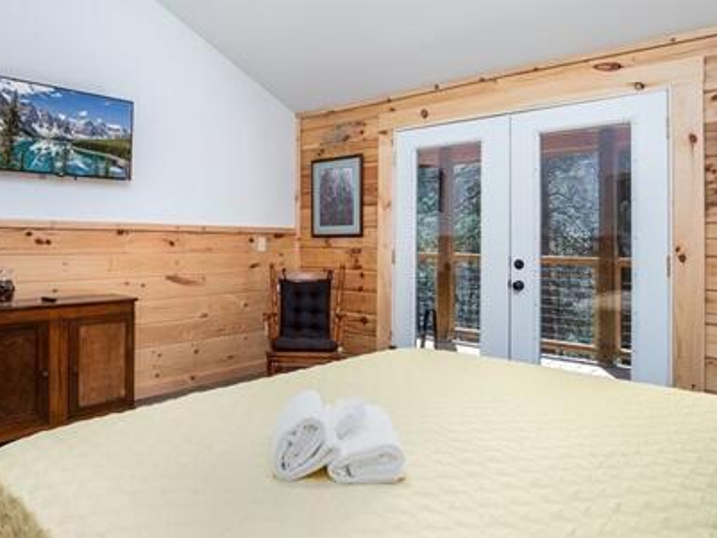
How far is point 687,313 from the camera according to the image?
3.16 metres

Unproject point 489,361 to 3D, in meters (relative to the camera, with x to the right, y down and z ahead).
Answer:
(0.56, 0.40, 2.54)

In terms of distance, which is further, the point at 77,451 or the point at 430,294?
the point at 430,294

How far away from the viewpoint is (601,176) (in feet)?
11.2

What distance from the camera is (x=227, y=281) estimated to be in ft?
14.6

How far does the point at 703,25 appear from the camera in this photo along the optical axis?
3029mm

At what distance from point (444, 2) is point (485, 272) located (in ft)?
5.66

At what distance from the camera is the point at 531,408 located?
74.6 inches

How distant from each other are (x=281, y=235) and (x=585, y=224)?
8.10ft

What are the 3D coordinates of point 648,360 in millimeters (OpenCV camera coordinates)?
(1592, 494, 3313)

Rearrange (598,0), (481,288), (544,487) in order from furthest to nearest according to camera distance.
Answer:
(481,288) → (598,0) → (544,487)

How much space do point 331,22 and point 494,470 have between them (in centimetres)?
318

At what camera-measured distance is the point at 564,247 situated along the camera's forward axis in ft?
11.6

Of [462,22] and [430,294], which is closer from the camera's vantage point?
[462,22]

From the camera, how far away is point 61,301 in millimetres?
3090

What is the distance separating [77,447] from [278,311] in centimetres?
315

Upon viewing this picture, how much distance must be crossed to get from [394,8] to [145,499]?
3189 mm

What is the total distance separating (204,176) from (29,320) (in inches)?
69.8

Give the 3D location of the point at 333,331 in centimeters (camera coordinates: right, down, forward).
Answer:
(-22, 50, 456)

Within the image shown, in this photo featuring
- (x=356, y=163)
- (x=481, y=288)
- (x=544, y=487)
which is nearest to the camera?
(x=544, y=487)

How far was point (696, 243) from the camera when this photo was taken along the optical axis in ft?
10.2

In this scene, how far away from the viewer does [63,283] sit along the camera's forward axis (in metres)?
3.41
